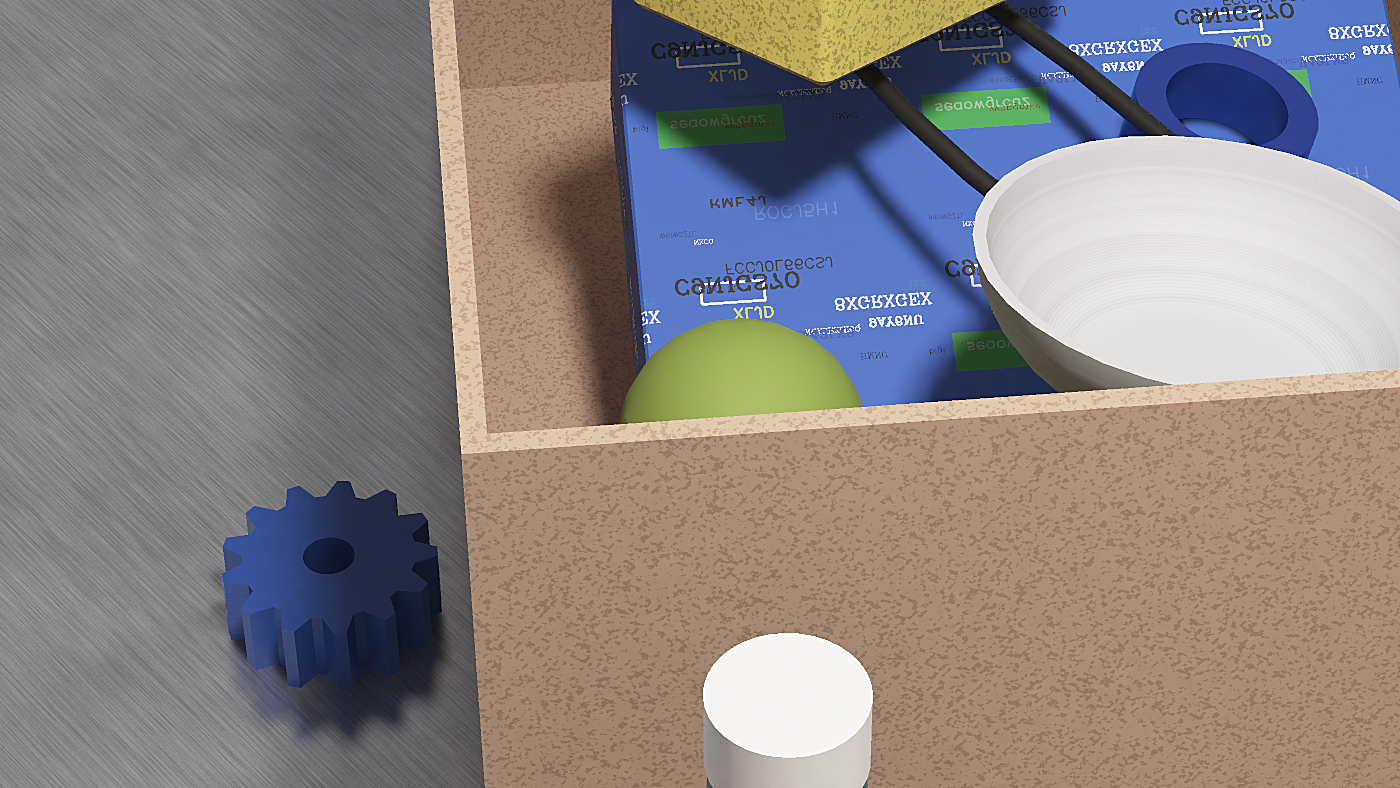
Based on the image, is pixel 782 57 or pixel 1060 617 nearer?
pixel 1060 617

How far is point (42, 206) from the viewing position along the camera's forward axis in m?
1.137

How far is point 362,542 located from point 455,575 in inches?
1.27

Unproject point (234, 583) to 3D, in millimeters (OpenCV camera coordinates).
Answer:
(-121, 49, 989)

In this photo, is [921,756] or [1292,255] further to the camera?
[1292,255]

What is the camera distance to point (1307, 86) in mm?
1002

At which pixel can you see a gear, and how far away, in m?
(331, 585), 0.988 m

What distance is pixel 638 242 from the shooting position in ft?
3.207

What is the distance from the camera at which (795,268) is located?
0.975 meters

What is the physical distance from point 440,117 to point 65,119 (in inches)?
15.10

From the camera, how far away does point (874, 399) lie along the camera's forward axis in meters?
0.960

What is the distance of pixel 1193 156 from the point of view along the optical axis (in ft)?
2.944

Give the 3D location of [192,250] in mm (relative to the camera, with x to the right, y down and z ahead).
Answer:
(-149, -42, 1121)

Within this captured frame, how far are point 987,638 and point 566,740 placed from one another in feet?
0.295

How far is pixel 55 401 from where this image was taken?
1073 mm

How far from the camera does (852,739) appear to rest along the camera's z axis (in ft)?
2.183

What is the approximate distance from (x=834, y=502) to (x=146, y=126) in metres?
0.468

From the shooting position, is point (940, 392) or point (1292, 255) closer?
point (1292, 255)
